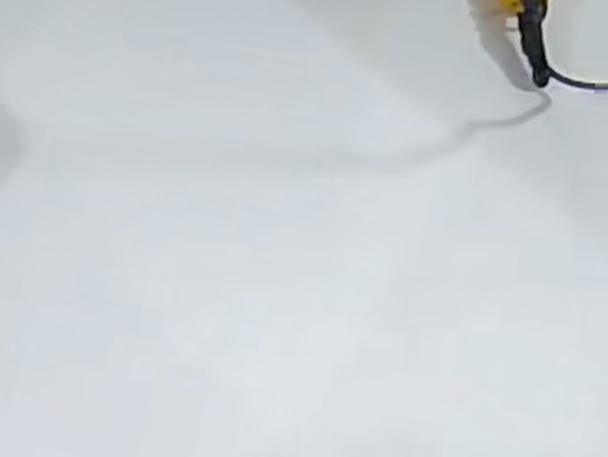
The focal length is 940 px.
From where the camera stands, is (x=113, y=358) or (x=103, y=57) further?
(x=103, y=57)

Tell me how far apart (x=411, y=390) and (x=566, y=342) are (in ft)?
0.409

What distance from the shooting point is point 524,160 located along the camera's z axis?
2.730 feet

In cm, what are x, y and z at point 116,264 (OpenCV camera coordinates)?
(-14.8, 2.8, 73.1)

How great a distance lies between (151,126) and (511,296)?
34.1cm

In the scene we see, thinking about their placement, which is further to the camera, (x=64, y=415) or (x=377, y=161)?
(x=377, y=161)

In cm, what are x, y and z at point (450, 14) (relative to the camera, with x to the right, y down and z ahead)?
(14.4, -21.1, 93.8)

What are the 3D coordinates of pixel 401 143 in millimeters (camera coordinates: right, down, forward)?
(86, -76, 838)

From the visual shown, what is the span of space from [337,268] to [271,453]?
158mm

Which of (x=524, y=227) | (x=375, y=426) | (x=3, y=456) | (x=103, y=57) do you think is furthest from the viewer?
(x=103, y=57)

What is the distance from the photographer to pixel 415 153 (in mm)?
830

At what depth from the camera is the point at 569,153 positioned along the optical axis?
84.2 cm

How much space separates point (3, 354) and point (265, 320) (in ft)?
0.644

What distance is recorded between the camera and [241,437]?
675mm

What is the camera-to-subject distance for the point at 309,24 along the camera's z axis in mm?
919

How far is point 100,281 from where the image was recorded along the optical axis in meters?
0.721

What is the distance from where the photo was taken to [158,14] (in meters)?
0.913

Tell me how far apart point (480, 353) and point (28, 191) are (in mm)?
386

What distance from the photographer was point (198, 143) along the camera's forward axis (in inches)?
32.20

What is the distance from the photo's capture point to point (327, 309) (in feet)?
2.387

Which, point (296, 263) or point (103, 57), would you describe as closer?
point (296, 263)

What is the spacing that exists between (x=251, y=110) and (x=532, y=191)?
25.6cm

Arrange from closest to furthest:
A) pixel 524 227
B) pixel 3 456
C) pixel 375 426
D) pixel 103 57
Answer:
1. pixel 3 456
2. pixel 375 426
3. pixel 524 227
4. pixel 103 57
